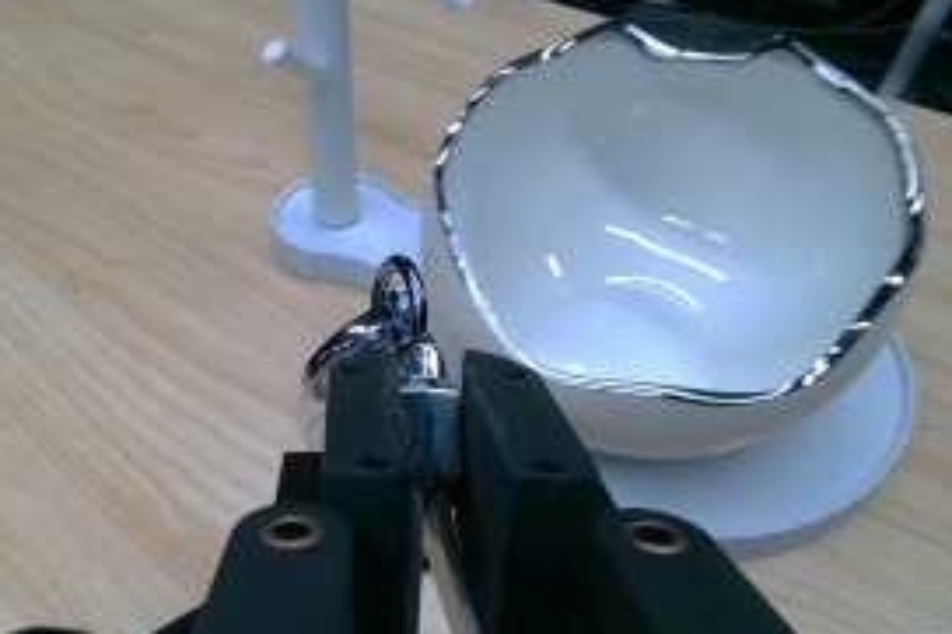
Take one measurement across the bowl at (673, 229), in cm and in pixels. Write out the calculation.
Physical size ~ 12.5 cm
Opposite edges: (424, 222), (916, 267)
Size in pixels = sqrt((916 - 424)**2 + (267 - 222)**2) = 494 px
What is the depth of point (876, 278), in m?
0.20
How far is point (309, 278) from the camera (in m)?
0.33
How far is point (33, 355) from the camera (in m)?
0.31
